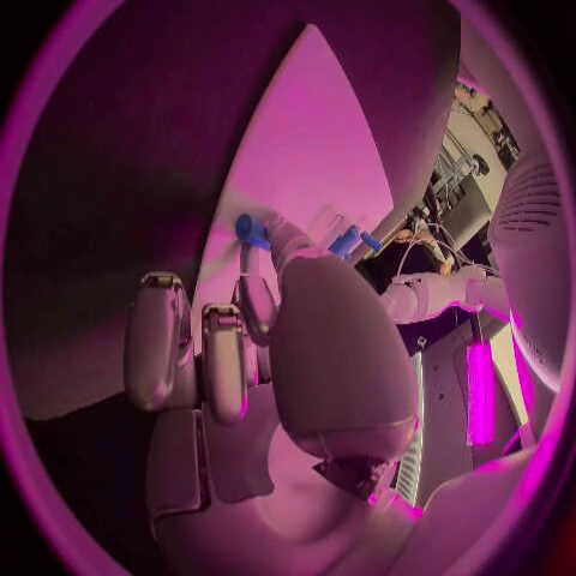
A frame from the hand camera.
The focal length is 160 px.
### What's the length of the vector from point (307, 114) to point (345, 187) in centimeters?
8.9

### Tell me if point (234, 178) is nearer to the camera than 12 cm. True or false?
true

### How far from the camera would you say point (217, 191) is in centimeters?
8.3

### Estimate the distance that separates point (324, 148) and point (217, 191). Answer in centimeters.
7.4

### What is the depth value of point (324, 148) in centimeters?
9.3

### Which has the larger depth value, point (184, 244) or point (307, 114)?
point (184, 244)

